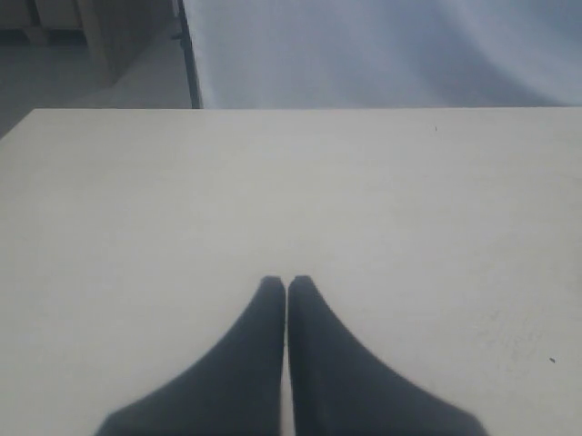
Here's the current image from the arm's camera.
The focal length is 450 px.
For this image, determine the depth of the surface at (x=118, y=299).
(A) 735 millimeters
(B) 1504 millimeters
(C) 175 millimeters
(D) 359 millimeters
(D) 359 millimeters
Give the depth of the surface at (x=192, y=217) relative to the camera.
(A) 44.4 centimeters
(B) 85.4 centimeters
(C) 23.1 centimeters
(A) 44.4 centimeters
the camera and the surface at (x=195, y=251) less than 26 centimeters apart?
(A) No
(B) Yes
(A) No
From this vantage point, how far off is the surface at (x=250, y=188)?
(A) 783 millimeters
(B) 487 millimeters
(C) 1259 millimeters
(B) 487 millimeters
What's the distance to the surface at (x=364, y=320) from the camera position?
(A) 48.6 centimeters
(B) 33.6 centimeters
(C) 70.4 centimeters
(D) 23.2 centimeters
(B) 33.6 centimeters
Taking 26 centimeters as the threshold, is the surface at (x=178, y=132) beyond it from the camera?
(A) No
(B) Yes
(B) Yes
